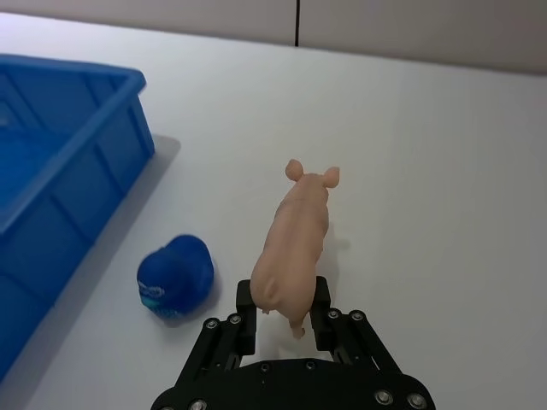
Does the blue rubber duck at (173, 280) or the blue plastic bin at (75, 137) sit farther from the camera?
Looks like the blue plastic bin.
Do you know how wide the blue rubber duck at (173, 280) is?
0.047 m
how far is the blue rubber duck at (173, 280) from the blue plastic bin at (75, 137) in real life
Straight line: 0.113 m.
